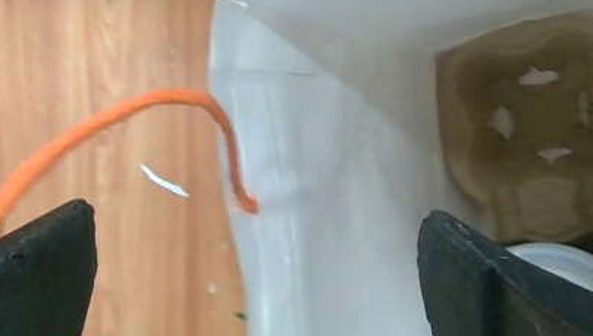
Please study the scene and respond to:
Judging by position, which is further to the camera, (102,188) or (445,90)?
(445,90)

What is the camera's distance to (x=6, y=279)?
0.334ft

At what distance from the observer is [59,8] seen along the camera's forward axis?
0.382 meters

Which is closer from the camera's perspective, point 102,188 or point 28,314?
point 28,314

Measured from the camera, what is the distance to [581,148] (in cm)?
40.5

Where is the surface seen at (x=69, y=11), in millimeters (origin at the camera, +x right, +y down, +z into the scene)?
(-141, -98, 383)

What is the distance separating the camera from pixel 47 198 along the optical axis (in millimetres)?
376

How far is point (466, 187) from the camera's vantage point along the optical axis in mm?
419

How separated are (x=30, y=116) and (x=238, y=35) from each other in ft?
0.761

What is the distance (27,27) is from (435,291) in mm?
333

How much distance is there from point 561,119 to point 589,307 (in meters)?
0.349

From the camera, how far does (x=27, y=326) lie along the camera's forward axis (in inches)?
4.33

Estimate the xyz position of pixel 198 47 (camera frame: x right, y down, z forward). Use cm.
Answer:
(-6.2, -7.6, 39.5)

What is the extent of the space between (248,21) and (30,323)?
0.119 metres

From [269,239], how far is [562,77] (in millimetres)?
280

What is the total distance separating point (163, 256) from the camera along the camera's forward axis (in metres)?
0.386

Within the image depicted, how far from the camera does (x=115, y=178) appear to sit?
0.383 m

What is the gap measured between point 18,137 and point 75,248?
0.273 meters

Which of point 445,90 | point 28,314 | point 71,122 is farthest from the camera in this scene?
point 445,90

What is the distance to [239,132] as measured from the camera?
19.6cm

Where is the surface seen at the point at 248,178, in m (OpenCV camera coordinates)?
(-0.015, 0.003, 0.199)

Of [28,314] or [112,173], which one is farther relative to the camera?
[112,173]

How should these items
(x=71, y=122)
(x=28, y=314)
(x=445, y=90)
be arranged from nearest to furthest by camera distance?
(x=28, y=314) < (x=71, y=122) < (x=445, y=90)
